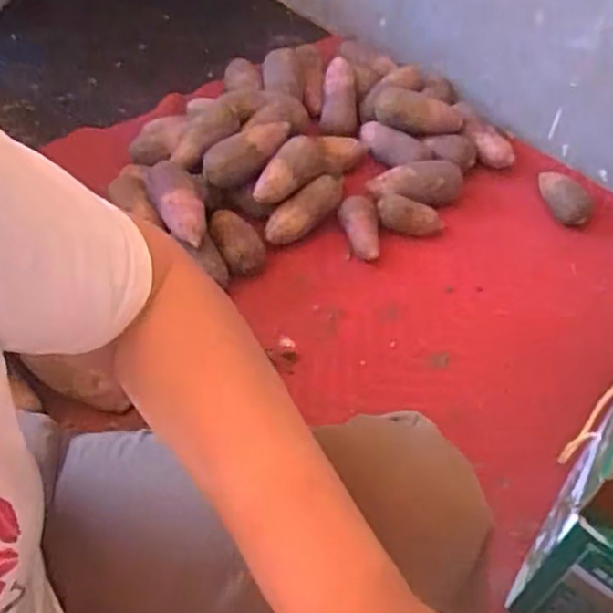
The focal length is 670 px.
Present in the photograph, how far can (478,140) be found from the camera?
3.989 feet

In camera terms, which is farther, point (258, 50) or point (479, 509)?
point (258, 50)

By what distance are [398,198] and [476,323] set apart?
0.798ft

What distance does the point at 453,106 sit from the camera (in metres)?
1.227

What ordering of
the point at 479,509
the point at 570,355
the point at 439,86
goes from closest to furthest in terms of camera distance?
the point at 479,509
the point at 570,355
the point at 439,86

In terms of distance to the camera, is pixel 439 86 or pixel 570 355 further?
pixel 439 86

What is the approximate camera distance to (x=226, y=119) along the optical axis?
3.570 feet

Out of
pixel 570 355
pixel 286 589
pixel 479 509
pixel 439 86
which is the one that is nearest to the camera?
pixel 286 589

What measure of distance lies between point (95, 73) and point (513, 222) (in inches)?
35.07

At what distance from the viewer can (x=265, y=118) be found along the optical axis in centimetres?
109.2

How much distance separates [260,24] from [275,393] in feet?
4.381

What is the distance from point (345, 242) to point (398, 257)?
0.300 ft

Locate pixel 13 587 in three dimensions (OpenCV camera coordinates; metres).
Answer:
(-0.136, 0.130, 0.318)

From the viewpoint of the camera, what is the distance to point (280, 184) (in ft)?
3.460

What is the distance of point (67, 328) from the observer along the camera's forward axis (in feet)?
1.054

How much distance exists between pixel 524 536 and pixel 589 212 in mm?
602

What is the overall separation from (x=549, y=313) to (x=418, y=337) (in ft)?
0.721

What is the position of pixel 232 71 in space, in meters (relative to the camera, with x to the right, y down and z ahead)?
(-0.143, -0.454, 1.290)

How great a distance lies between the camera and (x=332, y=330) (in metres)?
1.022

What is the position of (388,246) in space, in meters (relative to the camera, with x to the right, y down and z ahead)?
(0.136, -0.100, 1.110)

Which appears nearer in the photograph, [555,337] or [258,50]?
[555,337]

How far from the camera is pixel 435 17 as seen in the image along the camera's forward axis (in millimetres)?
1320

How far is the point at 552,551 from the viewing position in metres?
0.650
